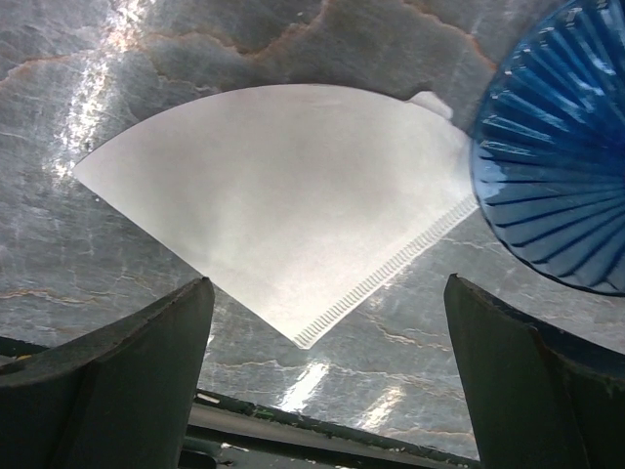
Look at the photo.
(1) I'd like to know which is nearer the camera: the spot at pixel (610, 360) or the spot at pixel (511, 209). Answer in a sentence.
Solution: The spot at pixel (610, 360) is the nearer one.
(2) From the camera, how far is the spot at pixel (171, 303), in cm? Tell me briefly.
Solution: About 11.6 centimeters from the camera.
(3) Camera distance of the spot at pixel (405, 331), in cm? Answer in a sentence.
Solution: Its depth is about 20.3 centimeters.
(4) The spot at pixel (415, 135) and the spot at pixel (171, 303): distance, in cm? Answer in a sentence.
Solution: That's roughly 10.1 centimeters.
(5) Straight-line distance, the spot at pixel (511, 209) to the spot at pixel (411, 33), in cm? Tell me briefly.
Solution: approx 7.3 centimeters
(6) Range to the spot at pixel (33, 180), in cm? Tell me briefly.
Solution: Around 13.8 centimeters.
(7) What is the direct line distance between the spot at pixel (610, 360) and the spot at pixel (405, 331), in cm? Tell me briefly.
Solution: Straight line: 13.1 centimeters.
